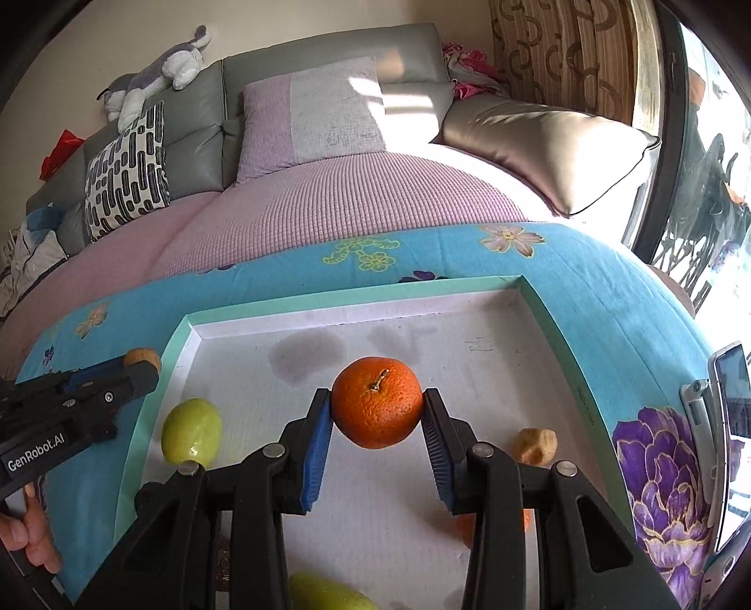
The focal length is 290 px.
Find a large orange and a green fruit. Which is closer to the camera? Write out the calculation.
Large orange: at (377, 407), depth ≈ 10.3 cm
Green fruit: at (192, 431), depth ≈ 13.4 cm
Compare the depths: 10.3 < 13.4
Closer to the camera: large orange
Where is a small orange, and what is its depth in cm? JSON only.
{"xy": [467, 528], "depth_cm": 10.3}
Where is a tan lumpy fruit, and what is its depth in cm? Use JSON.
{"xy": [535, 446], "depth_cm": 12.4}
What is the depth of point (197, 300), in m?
0.281
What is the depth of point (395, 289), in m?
0.213
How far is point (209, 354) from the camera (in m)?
0.221
